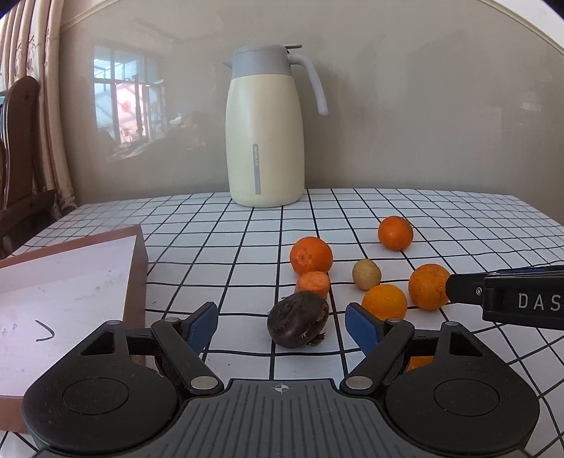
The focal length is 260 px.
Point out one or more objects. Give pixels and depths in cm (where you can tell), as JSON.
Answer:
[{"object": "orange stub", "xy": [314, 284], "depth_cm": 19.5}, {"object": "small tan fruit", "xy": [367, 274], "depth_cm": 21.3}, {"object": "dark wrinkled fruit", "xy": [298, 324], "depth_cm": 15.7}, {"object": "wooden chair", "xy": [18, 159]}, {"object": "grey lid", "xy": [261, 62], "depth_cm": 32.7}]

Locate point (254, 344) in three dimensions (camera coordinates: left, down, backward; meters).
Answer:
(0.019, 0.070, -0.175)

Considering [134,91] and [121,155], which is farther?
[121,155]

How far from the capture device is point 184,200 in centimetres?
47.8

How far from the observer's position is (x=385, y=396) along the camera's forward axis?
54 mm

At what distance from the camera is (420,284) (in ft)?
0.609

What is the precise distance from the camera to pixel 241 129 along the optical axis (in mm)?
369

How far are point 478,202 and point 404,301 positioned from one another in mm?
429

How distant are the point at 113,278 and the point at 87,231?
0.214 meters

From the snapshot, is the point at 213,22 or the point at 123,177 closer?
the point at 213,22

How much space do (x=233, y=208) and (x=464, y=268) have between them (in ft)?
1.148

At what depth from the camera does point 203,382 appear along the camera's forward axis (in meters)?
0.060

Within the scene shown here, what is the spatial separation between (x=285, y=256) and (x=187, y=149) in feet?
1.235

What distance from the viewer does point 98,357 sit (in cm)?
6.1

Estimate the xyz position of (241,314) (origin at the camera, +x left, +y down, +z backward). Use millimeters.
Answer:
(33, 56, -204)

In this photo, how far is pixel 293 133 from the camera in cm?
38.7

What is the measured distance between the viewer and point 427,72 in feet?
1.355

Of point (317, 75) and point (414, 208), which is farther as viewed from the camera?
point (414, 208)
